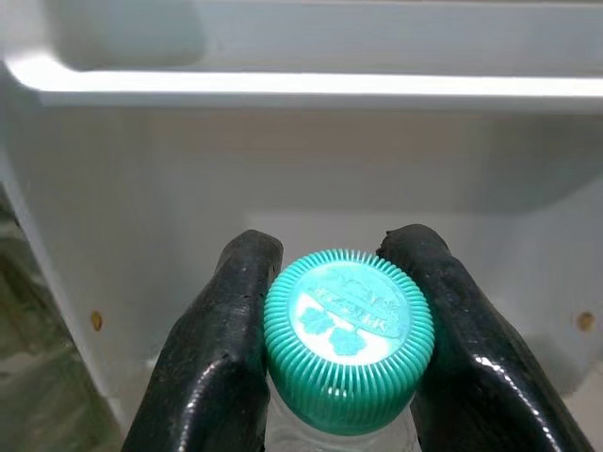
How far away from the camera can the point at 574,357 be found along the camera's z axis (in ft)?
0.903

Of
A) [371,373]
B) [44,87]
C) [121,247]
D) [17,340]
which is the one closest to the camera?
[371,373]

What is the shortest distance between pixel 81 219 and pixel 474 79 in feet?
0.765

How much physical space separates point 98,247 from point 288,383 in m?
0.220

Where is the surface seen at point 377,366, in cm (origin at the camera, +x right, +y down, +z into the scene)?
(1.3, 2.4, 6.1)

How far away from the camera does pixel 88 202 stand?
0.229 m

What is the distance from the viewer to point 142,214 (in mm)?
281

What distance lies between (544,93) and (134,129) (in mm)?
228

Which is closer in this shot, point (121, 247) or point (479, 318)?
point (479, 318)

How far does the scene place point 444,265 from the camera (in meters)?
0.075

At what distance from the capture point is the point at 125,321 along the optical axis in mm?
274

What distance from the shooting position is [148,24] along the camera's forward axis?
0.208 m

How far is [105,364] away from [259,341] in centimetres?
25.4

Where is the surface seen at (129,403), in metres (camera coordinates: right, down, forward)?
(-0.135, 0.144, 0.298)

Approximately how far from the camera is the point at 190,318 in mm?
64

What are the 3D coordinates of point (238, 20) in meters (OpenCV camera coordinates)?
(-0.035, -0.114, 0.211)

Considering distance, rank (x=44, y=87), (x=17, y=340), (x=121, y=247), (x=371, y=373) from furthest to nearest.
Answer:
(x=17, y=340), (x=121, y=247), (x=44, y=87), (x=371, y=373)

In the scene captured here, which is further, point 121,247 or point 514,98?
point 121,247

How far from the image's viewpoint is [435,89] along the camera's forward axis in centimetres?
17.9

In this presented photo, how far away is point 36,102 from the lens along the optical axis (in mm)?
174

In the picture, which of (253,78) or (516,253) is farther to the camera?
(516,253)

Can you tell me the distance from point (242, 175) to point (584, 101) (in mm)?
202

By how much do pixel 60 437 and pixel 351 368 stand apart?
26.57 inches
